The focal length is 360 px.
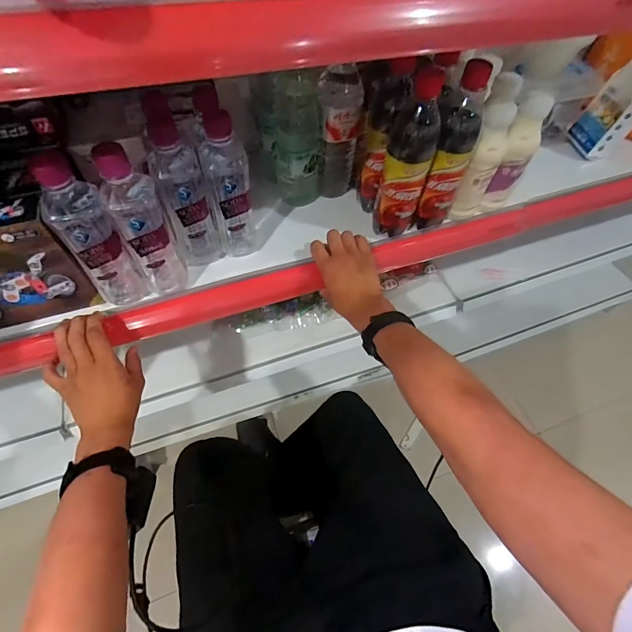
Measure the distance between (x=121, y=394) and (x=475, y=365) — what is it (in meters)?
1.372

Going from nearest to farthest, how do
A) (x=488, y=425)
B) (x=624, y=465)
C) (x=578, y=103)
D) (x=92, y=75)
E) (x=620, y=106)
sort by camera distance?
(x=488, y=425), (x=92, y=75), (x=620, y=106), (x=578, y=103), (x=624, y=465)

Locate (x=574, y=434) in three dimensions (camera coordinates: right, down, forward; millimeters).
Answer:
(988, 452, 1363)

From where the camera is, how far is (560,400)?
52.61 inches

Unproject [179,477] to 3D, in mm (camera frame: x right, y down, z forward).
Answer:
(-217, 257, 566)

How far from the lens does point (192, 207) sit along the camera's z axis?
444 mm

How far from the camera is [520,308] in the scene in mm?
1297

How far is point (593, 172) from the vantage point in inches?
27.98

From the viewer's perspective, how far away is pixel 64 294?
17.61 inches

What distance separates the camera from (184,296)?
517 millimetres

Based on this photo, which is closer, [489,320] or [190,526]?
[190,526]

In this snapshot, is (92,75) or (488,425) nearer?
(488,425)

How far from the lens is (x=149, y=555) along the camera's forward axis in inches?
21.94

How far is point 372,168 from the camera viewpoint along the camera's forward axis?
0.526 metres

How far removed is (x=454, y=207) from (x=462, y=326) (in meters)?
0.907

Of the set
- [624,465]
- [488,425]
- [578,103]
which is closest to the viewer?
[488,425]

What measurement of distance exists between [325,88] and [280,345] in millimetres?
499

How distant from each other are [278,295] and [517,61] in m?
0.604

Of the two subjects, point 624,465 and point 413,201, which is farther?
point 624,465

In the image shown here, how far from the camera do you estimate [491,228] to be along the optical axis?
65.7 cm

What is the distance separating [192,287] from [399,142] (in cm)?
33.9

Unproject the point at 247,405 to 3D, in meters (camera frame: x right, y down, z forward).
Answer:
(-0.198, 0.257, 1.027)

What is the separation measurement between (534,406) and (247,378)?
1221 mm
